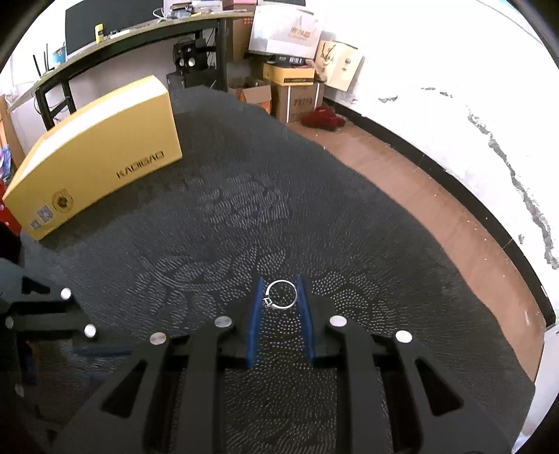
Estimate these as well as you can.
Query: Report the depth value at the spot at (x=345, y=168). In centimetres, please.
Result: 28.5cm
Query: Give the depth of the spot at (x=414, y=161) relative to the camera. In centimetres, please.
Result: 113.3cm
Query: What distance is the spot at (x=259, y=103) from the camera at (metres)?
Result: 1.100m
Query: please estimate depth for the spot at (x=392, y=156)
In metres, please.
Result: 1.162m
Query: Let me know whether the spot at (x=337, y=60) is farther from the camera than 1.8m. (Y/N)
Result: N
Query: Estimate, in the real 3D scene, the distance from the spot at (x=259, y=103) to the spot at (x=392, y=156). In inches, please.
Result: 34.5in
